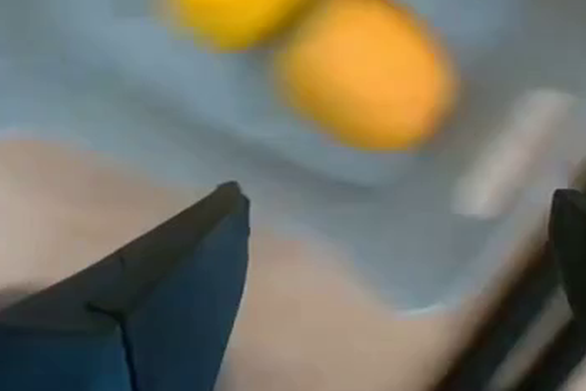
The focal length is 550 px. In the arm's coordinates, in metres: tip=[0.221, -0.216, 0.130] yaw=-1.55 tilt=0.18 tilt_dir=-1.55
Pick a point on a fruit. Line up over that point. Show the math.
Fruit: pixel (366, 79)
Spot straight below the gripper: (344, 84)
Gap right in the image ≈ 0.008 m
Gap up in the image ≈ 0.001 m
Image right, in the arm's axes = (cos(yaw), sin(yaw)) = (cos(-1.55), sin(-1.55)) = (0.021, -1.000)
Image up, in the arm's axes = (-sin(yaw), cos(yaw)) = (1.000, 0.021)
Move = gap right * image right + gap up * image up = 0.008 * (0.021, -1.000) + 0.001 * (1.000, 0.021) = (0.001, -0.008) m
Goal = tip + move = (0.221, -0.216) + (0.001, -0.008) = (0.222, -0.224) m
Distance to move = sqrt(0.001^2 + (-0.008)^2) = 0.008 m
Lined up to begin with (within 0.02 m)? 0.008 < 0.02, so yes
